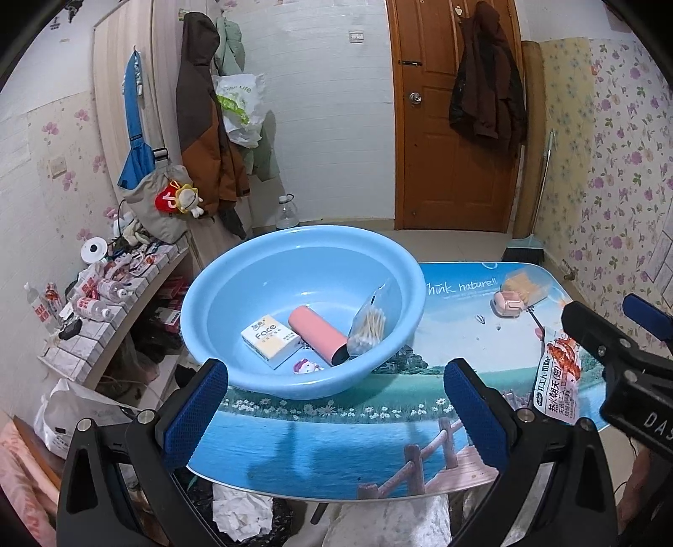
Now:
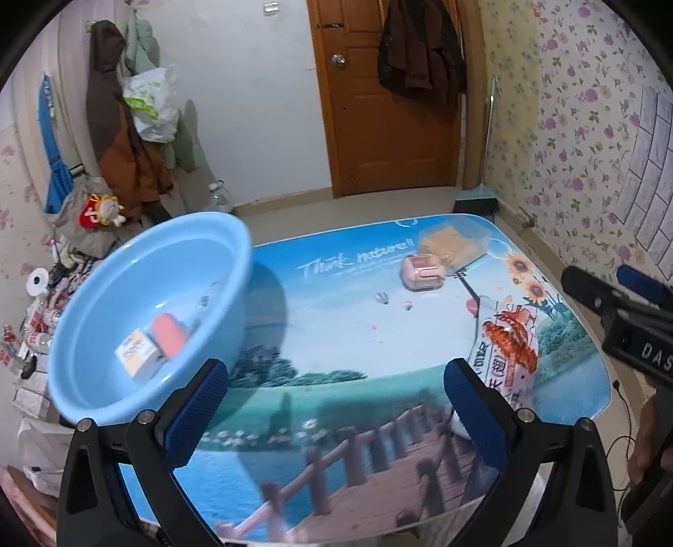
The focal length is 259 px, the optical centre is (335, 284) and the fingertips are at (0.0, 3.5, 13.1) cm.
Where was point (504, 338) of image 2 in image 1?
[560, 355]
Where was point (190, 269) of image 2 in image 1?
[329, 273]
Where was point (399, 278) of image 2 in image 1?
[491, 307]
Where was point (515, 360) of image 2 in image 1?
[567, 370]
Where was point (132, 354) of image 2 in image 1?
[268, 337]
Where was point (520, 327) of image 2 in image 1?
[570, 349]
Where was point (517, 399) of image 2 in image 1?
[568, 395]
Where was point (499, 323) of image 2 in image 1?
[557, 345]
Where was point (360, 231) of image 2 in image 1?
[455, 266]
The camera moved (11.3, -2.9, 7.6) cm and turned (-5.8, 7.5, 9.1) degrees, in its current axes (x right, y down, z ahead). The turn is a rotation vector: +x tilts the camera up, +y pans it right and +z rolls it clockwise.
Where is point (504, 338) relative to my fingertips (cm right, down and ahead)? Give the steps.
In image 1: (560, 355)
Lens distortion: too large to triangulate
Depth by eye ≈ 20.0 cm
Right of the camera ≈ 15.7 cm
Down from the camera ≈ 5.0 cm
From the fingertips = (right, down, depth) − fingertips = (15.7, 5.0, 20.0) − (0.0, 3.5, 13.1) = (15.7, 1.5, 6.9) cm
Between the fingers? no
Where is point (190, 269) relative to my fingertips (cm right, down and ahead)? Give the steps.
In image 1: (329, 273)
Lens distortion: too large to triangulate
Depth by eye ≈ 28.1 cm
Right of the camera ≈ -17.7 cm
Down from the camera ≈ -1.9 cm
From the fingertips = (right, down, depth) − fingertips = (-17.7, -1.9, 28.1) − (0.0, 3.5, 13.1) = (-17.7, -5.4, 15.0) cm
Between the fingers? no
